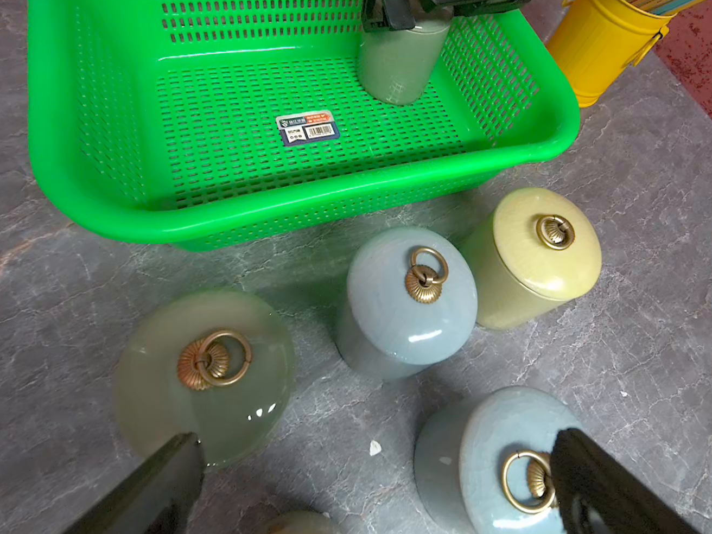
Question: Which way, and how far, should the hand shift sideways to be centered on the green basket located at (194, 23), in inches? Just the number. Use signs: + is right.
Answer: -6.6

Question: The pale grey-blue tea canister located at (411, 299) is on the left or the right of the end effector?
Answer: right

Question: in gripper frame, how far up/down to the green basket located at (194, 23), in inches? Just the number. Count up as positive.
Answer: 4.1

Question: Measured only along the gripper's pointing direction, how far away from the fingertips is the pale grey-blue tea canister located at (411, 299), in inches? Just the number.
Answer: 4.1

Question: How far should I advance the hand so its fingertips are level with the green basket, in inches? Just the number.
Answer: 12.8

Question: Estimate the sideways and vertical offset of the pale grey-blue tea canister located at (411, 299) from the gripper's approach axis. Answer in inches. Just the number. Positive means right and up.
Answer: 0.8, -1.2

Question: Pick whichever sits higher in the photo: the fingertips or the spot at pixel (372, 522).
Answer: the fingertips

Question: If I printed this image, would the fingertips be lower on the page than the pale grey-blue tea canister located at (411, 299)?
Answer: yes

